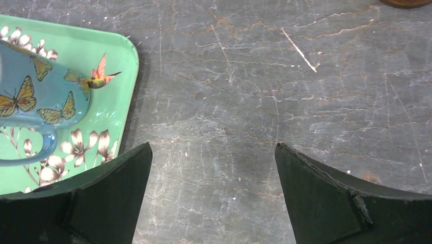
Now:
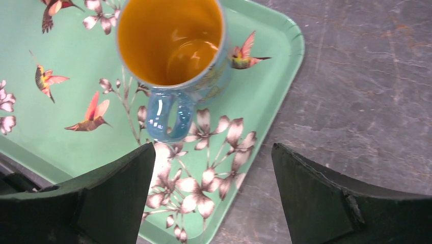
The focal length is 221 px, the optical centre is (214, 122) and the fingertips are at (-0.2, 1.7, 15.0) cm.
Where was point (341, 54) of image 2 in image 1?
[178, 54]
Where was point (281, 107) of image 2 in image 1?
[138, 111]
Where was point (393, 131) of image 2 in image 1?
[234, 109]
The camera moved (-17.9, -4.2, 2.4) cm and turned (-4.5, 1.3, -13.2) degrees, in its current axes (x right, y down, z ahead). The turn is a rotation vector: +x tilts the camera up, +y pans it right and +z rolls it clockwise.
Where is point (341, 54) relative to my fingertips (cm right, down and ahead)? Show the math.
Same point in image 1: (178, 54)
Lens distortion: small
Corrected for the turn = (178, 54) rotated by (4.5, -1.3, 13.2) degrees = (191, 27)
Shift in x = 191 - 341 = -150 px
Pixels from centre = 191 - 214 = -23 px
Depth = (focal length * move right - pixels from centre * move ahead) / shift = (221 * (-17.9) - (-23) * 2.4) / (-150) = (-3955.9 - (-55.2)) / (-150) = -3900.7 / (-150) = 26.0 cm
Right of the camera = (x - centre x) * depth / focal length = (341 - 214) * 26.0 / 221 = 14.9 cm
Down from the camera = (y - centre y) * depth / focal length = (54 - 122) * 26.0 / 221 = -8.0 cm
From the fingertips = (right, down, depth) - fingertips = (14.9, -8.0, 26.0) - (-0.2, 1.7, 15.0) = (15.1, -9.7, 11.0) cm
If I closed now, would that point be between the fingertips? no
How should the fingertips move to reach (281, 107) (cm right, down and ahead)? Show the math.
Same point in image 1: (138, 111)
Lens distortion: small
Corrected for the turn = (138, 111) rotated by (4.5, -1.3, 13.2) degrees = (138, 75)
Shift in x = 138 - 281 = -143 px
Pixels from centre = 138 - 214 = -76 px
Depth = (focal length * move right - pixels from centre * move ahead) / shift = (221 * (-17.9) - (-76) * 2.4) / (-143) = (-3955.9 - (-182.4)) / (-143) = -3773.5 / (-143) = 26.4 cm
Right of the camera = (x - centre x) * depth / focal length = (281 - 214) * 26.4 / 221 = 8.0 cm
Down from the camera = (y - centre y) * depth / focal length = (107 - 122) * 26.4 / 221 = -1.8 cm
From the fingertips = (right, down, depth) - fingertips = (8.0, -1.8, 26.4) - (-0.2, 1.7, 15.0) = (8.2, -3.5, 11.4) cm
If I closed now, would that point be between the fingertips? no
